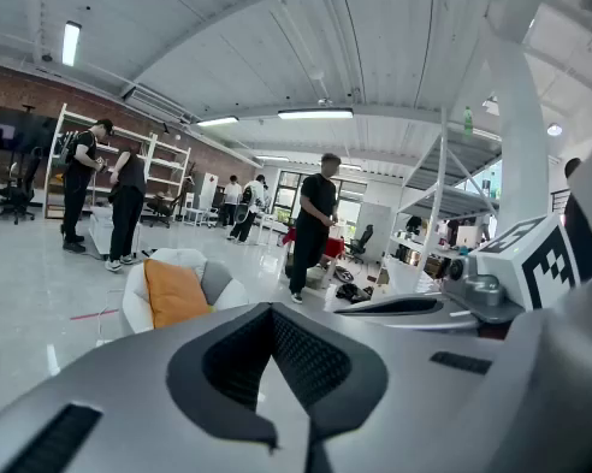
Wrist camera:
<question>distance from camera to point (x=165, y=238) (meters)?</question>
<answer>2.693 meters</answer>
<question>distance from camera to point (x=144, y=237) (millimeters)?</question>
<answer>2401 millimeters</answer>
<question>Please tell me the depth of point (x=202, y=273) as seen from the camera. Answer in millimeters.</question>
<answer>1235 millimeters</answer>
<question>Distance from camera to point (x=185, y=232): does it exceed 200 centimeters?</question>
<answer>Yes</answer>
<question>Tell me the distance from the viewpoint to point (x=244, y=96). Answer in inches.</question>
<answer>102.6 inches</answer>
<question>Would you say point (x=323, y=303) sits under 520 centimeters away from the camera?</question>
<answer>Yes</answer>
